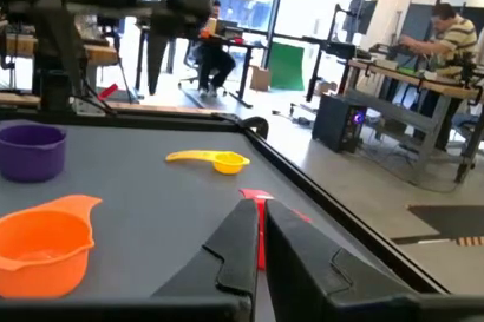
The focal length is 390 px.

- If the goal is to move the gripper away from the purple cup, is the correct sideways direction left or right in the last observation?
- Right.
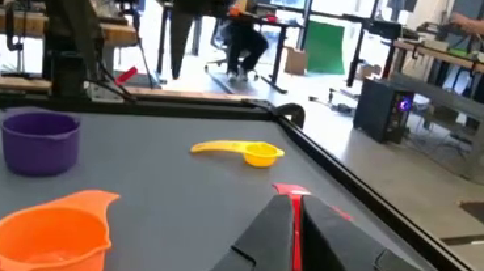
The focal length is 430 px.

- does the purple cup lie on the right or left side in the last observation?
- Left.
